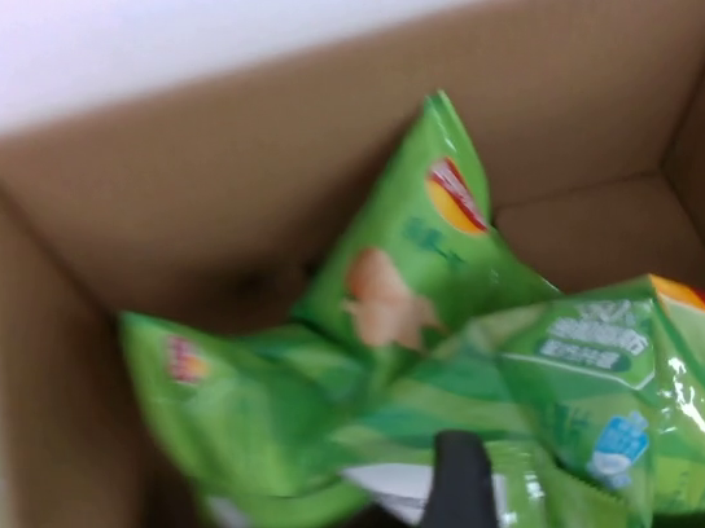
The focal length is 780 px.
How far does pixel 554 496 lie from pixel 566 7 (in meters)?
0.18

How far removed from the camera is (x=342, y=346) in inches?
11.60

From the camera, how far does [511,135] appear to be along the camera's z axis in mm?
346

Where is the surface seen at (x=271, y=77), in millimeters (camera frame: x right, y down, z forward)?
(-28, -65, 277)

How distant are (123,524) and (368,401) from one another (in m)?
0.12

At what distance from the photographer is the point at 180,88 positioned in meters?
0.27

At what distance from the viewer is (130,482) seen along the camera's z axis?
0.33 m

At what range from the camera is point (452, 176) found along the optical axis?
301mm

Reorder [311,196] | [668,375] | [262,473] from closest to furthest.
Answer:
[668,375]
[262,473]
[311,196]

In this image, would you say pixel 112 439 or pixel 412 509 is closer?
pixel 412 509

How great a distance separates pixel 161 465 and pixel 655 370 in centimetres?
23.7

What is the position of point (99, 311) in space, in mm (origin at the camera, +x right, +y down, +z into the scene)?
(-115, 22, 358)

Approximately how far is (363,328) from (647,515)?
117mm

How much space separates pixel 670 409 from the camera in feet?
0.66

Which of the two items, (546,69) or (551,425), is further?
(546,69)

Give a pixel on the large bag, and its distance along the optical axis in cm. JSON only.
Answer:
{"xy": [608, 374], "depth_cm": 20.8}

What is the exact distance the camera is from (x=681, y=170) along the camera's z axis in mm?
391

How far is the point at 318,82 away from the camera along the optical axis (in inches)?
11.19
